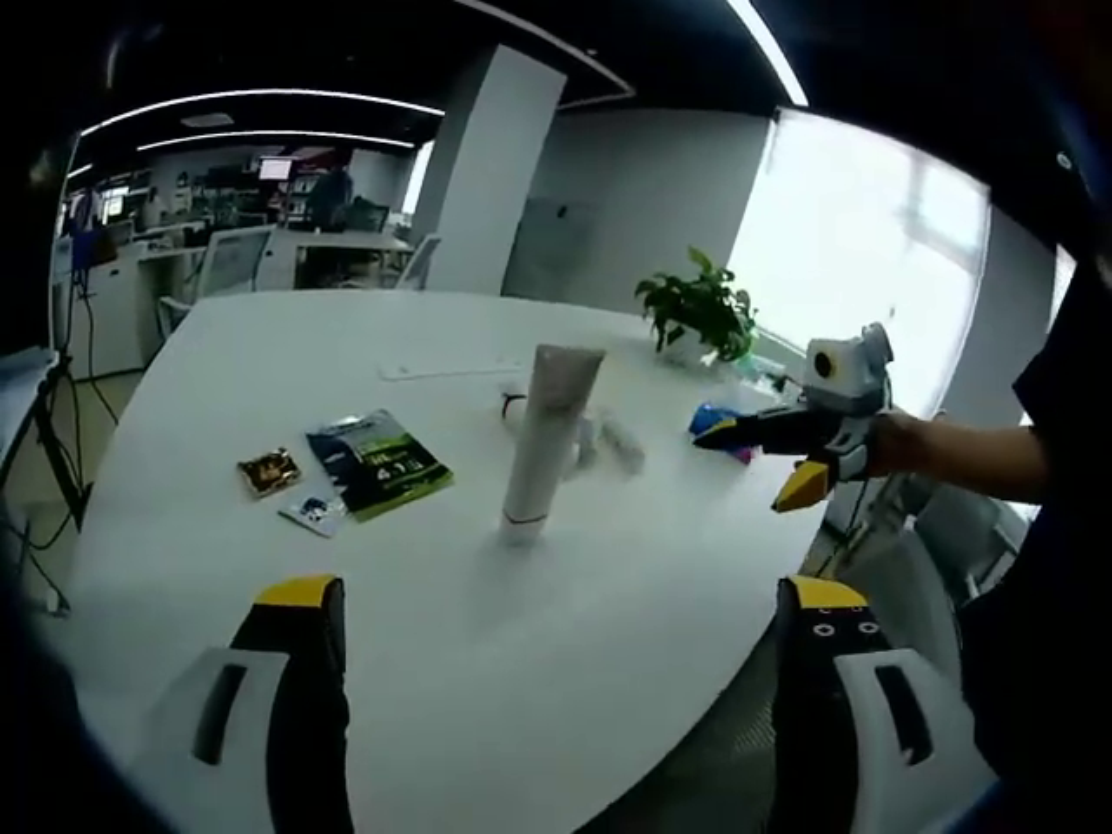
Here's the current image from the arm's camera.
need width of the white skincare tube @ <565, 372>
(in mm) 42 mm
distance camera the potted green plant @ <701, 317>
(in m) 0.99 m
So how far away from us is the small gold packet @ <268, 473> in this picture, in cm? 28 cm
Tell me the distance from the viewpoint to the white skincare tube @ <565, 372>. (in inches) 10 in
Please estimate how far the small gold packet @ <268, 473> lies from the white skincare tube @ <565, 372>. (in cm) 31 cm
